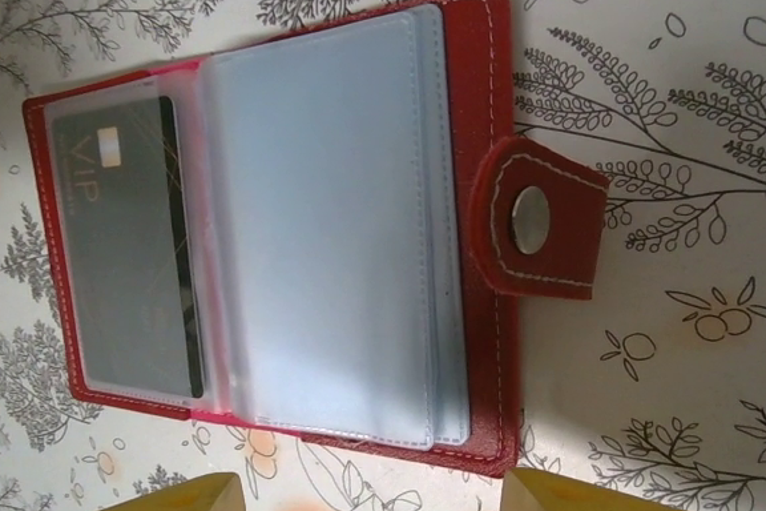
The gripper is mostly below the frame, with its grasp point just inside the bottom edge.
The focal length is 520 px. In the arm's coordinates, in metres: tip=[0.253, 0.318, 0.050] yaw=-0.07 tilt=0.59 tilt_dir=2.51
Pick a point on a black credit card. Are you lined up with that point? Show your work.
Black credit card: pixel (116, 151)
Spot straight below the gripper: (444, 426)
Error right in the image ~ -0.097 m
Error up in the image ~ 0.070 m
Image right, in the arm's axes = (cos(yaw), sin(yaw)) = (cos(-0.07), sin(-0.07)) = (0.998, -0.070)
Image up, in the arm's axes = (-sin(yaw), cos(yaw)) = (0.070, 0.998)
Move = error right * image right + error up * image up = -0.097 * (0.998, -0.070) + 0.070 * (0.070, 0.998) = (-0.092, 0.077) m
Target = tip + move = (0.253, 0.318) + (-0.092, 0.077) = (0.161, 0.395) m
Length of the move = sqrt((-0.092)**2 + 0.077**2) = 0.120 m
Lined up (within 0.02 m)? 0.120 >= 0.02, so no
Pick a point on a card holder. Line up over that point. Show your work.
Card holder: pixel (353, 163)
Spot straight below the gripper: (444, 426)
Error right in the image ~ -0.022 m
Error up in the image ~ 0.063 m
Image right, in the arm's axes = (cos(yaw), sin(yaw)) = (cos(-0.07), sin(-0.07)) = (0.998, -0.070)
Image up, in the arm's axes = (-sin(yaw), cos(yaw)) = (0.070, 0.998)
Move = error right * image right + error up * image up = -0.022 * (0.998, -0.070) + 0.063 * (0.070, 0.998) = (-0.018, 0.064) m
Target = tip + move = (0.253, 0.318) + (-0.018, 0.064) = (0.235, 0.382) m
Length of the move = sqrt((-0.018)**2 + 0.064**2) = 0.066 m
Lined up to begin with (within 0.02 m)? 0.066 >= 0.02, so no
